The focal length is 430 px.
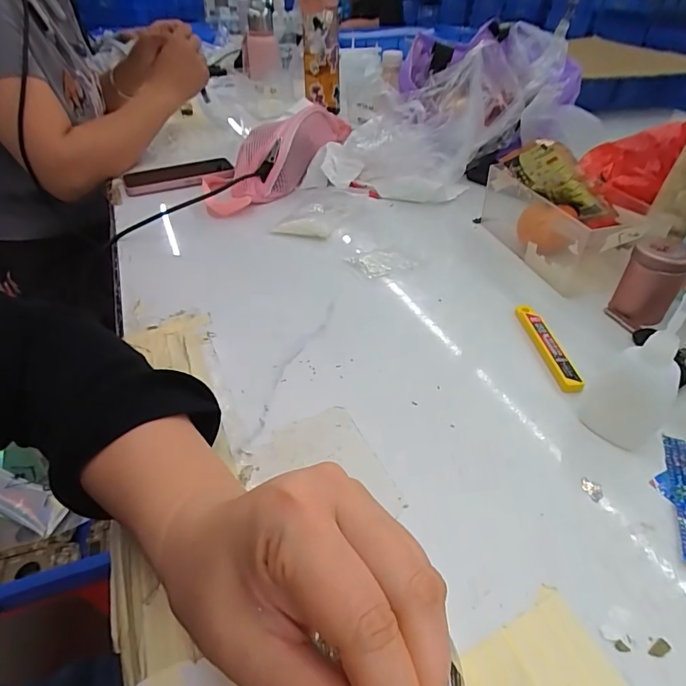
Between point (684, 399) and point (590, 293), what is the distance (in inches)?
5.63

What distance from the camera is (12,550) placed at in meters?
0.51

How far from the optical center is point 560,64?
58.1 cm

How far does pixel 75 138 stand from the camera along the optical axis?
658 millimetres

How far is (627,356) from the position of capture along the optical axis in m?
0.27

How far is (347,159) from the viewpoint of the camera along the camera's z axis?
62.9 cm

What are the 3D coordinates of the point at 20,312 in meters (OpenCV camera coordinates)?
(-0.205, -0.019, 0.277)

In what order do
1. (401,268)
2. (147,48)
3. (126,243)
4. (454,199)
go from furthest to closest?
1. (147,48)
2. (454,199)
3. (126,243)
4. (401,268)

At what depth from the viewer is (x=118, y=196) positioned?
0.63 meters

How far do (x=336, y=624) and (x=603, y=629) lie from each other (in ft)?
0.56

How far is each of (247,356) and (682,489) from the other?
0.32 metres

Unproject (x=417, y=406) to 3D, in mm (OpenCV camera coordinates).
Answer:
(55, 47, 321)

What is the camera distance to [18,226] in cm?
77.2

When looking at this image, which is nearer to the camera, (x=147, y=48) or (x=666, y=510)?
(x=666, y=510)

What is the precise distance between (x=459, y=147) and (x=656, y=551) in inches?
19.25

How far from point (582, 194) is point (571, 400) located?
9.65 inches

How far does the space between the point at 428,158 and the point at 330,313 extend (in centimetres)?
30.1

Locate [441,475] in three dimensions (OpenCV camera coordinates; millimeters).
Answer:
(63, 85, 278)

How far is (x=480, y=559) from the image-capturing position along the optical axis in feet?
0.78

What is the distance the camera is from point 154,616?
21.2cm

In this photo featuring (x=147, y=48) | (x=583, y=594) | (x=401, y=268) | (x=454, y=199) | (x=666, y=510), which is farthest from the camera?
(x=147, y=48)

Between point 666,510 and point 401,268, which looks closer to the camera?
point 666,510

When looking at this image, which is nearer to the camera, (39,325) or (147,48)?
(39,325)
